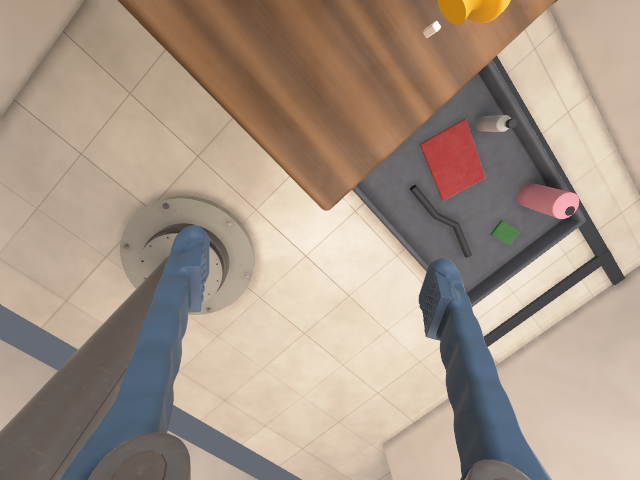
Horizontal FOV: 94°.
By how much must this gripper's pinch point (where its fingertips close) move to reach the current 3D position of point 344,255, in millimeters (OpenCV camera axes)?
(112, 56, 1185)

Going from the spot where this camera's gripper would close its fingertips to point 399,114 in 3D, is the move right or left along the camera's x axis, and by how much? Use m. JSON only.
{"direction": "right", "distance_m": 0.087}

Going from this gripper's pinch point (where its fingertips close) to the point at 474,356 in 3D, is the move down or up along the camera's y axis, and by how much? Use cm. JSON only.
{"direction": "down", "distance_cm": 2.6}

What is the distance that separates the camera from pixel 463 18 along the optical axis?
0.645 feet

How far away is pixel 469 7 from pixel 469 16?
0.026 m

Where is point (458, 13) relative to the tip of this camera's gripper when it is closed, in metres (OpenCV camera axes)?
(0.092, -0.165, 0.021)

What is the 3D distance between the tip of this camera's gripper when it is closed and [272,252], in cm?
117.0

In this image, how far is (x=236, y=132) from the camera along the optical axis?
1.137 m

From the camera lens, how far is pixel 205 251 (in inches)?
6.08

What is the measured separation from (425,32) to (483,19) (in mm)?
53

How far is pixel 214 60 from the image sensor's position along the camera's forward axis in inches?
11.51

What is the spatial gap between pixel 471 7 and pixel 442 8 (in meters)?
0.021

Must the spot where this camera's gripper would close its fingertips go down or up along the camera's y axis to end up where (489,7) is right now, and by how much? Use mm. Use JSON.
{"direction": "up", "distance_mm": 165}

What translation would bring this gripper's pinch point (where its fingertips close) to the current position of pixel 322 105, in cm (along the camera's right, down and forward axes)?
(0.3, -15.7, 13.9)

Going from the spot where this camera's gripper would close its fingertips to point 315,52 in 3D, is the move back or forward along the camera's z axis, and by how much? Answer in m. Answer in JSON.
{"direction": "forward", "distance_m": 0.121}

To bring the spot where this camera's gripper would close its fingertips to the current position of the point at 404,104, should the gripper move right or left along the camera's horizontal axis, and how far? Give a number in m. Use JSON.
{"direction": "right", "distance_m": 0.092}

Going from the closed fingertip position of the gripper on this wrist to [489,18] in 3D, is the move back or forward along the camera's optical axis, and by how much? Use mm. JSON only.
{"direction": "forward", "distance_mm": 24}

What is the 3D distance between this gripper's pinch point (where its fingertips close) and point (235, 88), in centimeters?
22.7

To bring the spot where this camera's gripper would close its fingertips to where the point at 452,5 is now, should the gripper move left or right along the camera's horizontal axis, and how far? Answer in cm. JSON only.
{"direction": "right", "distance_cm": 8.8}

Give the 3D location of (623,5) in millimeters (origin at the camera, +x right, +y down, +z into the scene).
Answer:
(905, -699, 889)
